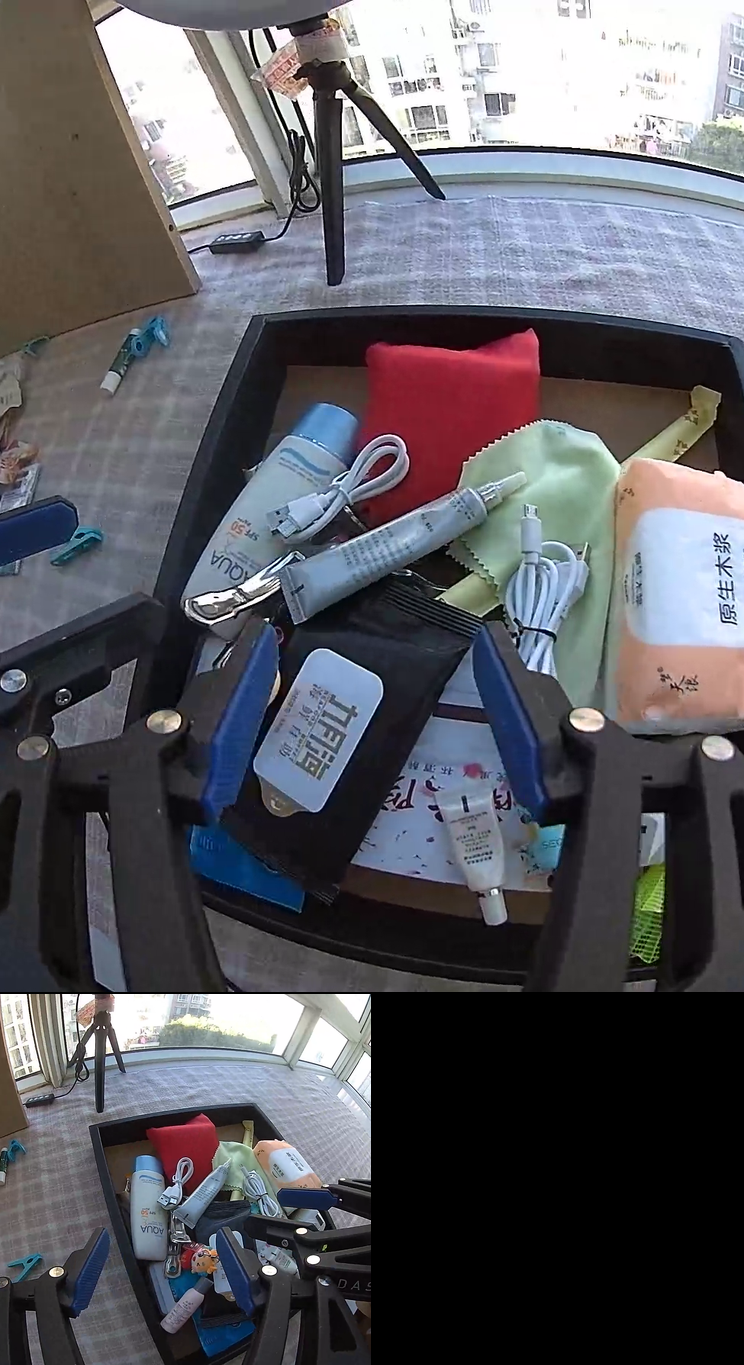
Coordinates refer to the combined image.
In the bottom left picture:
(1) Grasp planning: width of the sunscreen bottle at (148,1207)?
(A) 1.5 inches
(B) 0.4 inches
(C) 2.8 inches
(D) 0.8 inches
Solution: (A) 1.5 inches
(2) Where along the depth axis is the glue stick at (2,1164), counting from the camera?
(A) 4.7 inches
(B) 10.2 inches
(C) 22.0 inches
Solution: (B) 10.2 inches
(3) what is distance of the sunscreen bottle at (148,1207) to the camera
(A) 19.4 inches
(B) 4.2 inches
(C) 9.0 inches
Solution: (C) 9.0 inches
